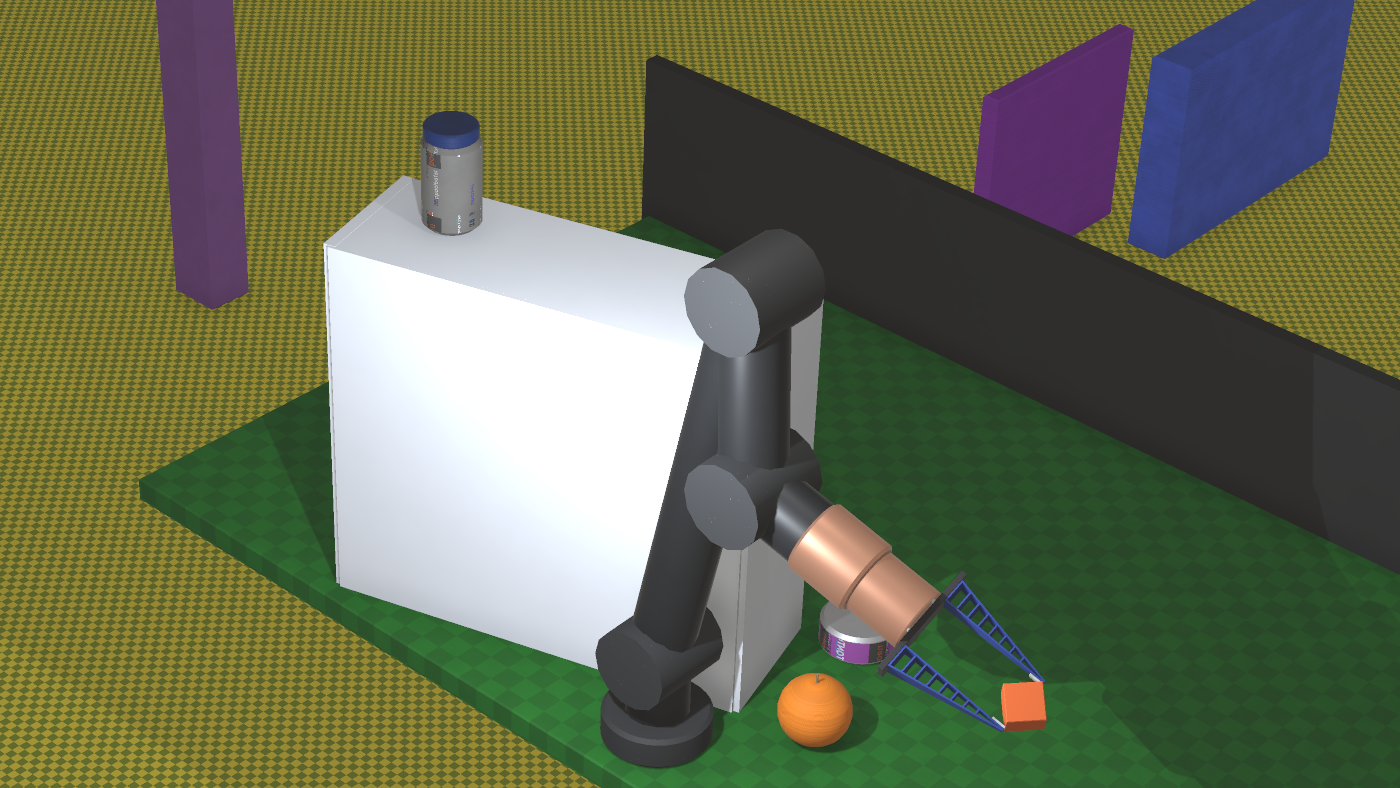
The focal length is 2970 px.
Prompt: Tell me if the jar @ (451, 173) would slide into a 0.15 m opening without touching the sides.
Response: yes

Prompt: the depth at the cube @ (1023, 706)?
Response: 2.6 m

